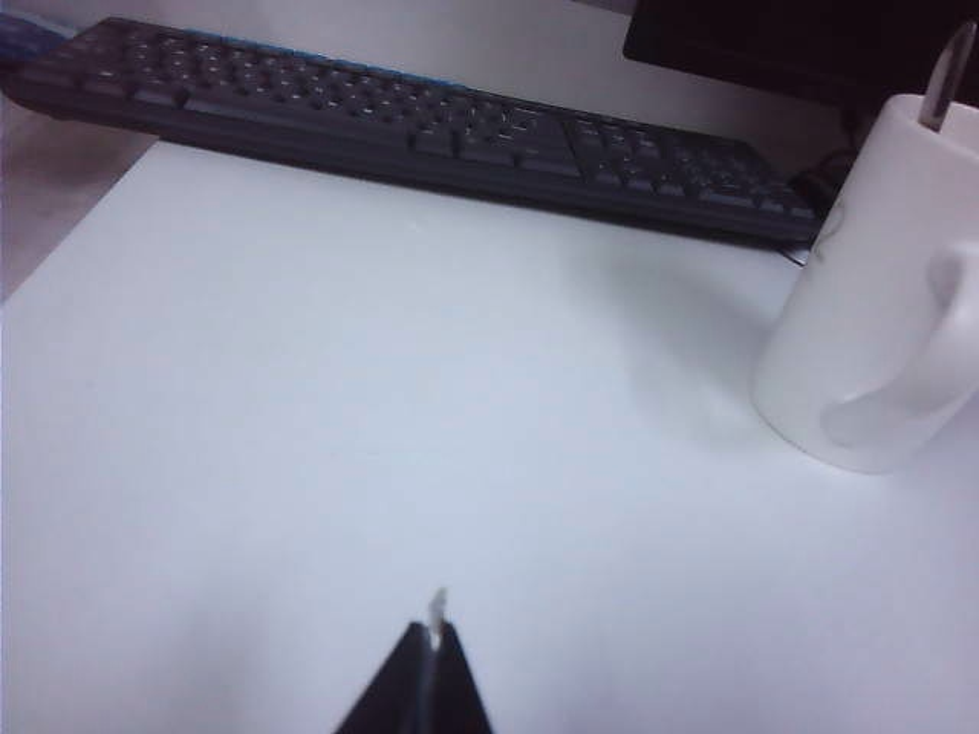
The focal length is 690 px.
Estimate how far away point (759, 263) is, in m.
0.411
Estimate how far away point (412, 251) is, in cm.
33.0
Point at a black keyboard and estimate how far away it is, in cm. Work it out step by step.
Position in the image: (415, 115)
Edges: (34, 56), (811, 212)
Size in the image = sqrt((811 - 34)**2 + (212 - 56)**2) = 793 px
True size ~ 43.5 cm
Depth = focal length * true size / size in the image = 690 * 43.5 / 793 = 37.8 cm
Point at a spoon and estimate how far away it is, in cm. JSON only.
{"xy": [949, 69], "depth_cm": 21.4}
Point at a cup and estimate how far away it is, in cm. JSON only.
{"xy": [880, 306], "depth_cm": 23.2}
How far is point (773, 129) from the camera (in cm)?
59.3
